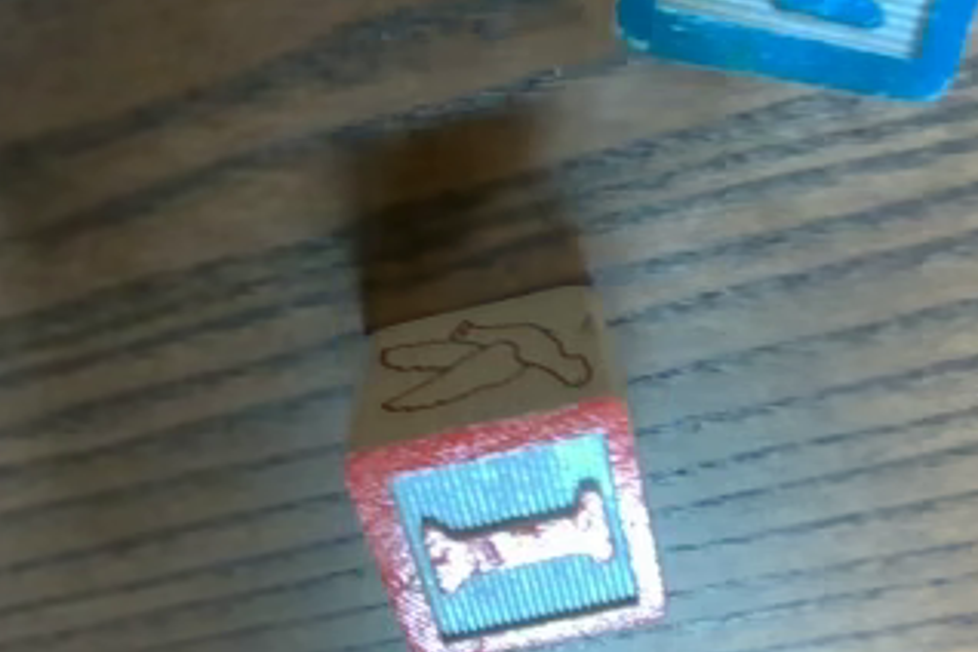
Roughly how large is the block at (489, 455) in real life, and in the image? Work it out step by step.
True size ≈ 4.1 cm
Edge pixels: (457, 310), (531, 644)
Apparent size = √((531 − 457)² + (644 − 310)²) = 342 px
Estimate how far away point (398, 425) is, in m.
0.105
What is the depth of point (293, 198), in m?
0.118
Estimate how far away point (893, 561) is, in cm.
14.7
